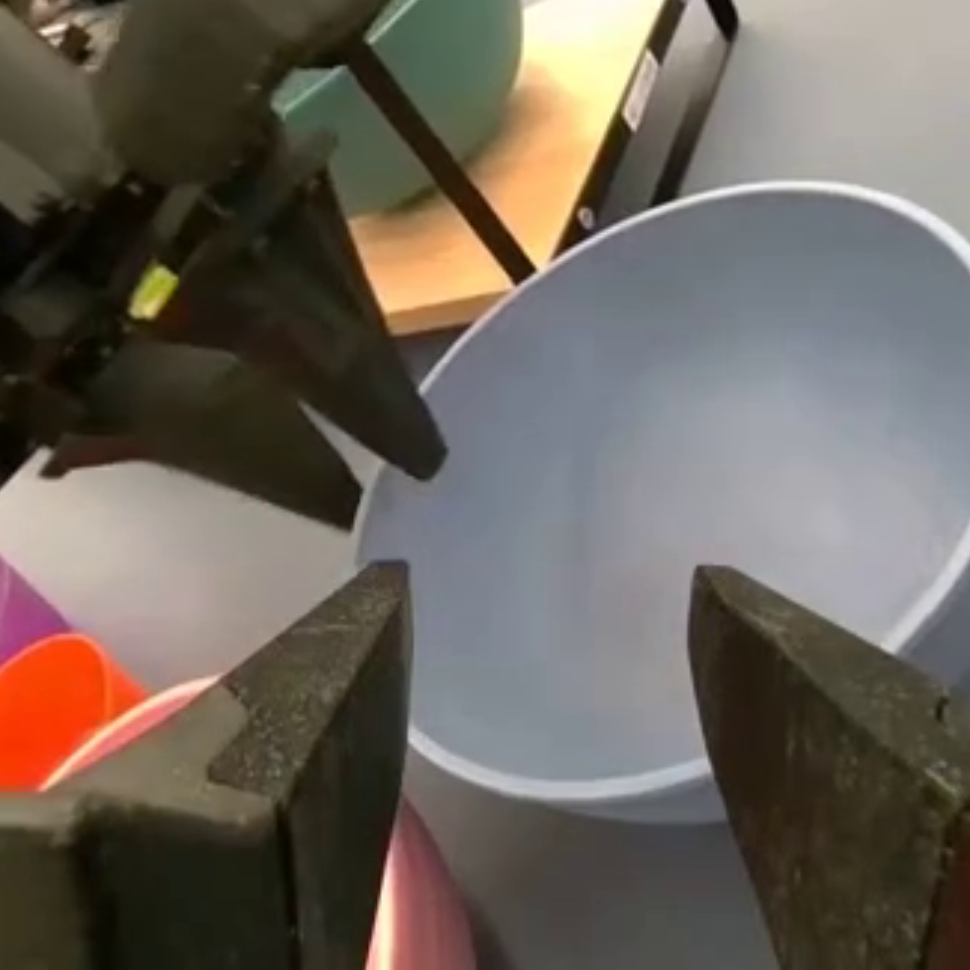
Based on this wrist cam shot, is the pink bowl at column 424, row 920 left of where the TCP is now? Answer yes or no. yes
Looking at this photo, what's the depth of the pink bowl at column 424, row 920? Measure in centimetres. 20.5 cm
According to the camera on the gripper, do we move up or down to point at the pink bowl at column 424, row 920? down
